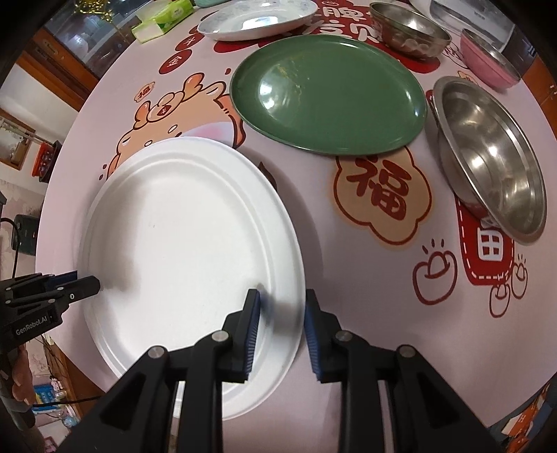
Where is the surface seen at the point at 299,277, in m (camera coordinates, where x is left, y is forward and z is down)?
(-0.011, 0.119, 0.021)

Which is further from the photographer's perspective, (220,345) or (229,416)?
(229,416)

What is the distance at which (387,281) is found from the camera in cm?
13.0

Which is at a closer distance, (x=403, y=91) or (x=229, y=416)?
(x=229, y=416)

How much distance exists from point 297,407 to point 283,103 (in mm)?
246

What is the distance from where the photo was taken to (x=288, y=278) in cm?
11.9

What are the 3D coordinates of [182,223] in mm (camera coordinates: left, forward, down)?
(73, 149, -12)

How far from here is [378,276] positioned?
5.18 inches

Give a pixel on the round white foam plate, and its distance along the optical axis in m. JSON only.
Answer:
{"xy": [188, 240], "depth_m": 0.147}

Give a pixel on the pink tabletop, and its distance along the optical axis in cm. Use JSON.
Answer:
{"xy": [348, 278], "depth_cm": 13.4}

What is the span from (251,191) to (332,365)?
4.14 inches

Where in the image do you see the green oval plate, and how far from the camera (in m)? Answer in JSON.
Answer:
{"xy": [327, 93], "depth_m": 0.153}

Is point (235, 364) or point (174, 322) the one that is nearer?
point (235, 364)

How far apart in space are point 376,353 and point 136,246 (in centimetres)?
18.7

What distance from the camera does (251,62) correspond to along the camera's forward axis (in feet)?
0.515

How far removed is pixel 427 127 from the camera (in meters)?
0.142

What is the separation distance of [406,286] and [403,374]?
90 millimetres

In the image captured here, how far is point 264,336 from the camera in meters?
0.120

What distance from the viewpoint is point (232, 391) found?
0.377 feet

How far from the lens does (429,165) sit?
0.449 feet
